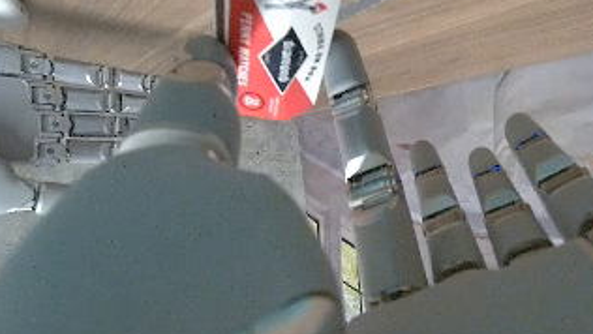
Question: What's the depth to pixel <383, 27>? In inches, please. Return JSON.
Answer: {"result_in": 15.4}

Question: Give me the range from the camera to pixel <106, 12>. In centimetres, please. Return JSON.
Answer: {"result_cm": 41.9}

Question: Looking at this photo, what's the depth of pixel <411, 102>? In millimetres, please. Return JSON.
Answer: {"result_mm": 631}

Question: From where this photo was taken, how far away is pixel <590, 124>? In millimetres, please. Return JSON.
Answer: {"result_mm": 397}

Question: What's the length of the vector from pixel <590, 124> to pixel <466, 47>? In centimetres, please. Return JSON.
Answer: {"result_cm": 15.9}

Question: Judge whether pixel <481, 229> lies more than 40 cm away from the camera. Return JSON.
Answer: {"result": true}

